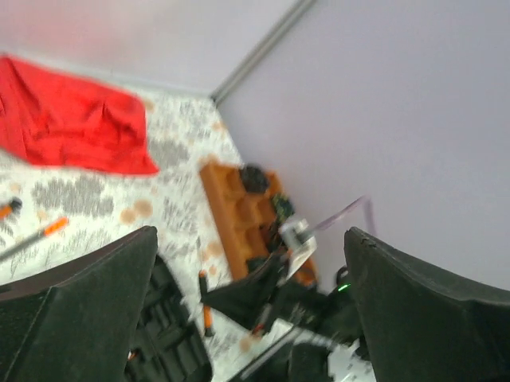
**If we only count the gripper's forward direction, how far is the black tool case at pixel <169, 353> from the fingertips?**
1.6 inches.

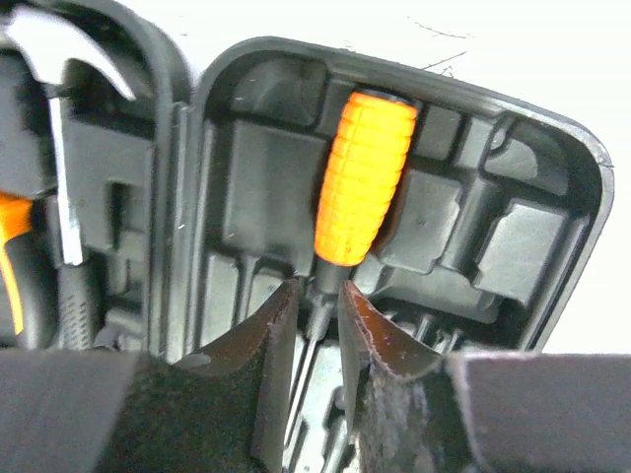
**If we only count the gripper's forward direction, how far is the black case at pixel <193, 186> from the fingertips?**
1.1 inches.

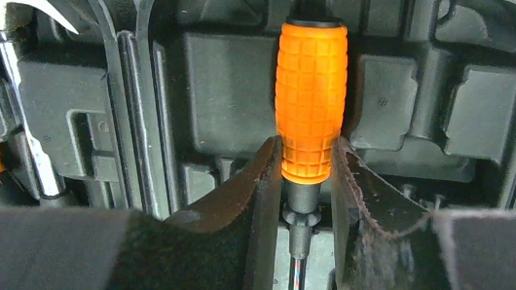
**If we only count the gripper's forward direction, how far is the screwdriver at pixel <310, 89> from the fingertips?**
0.2 inches.

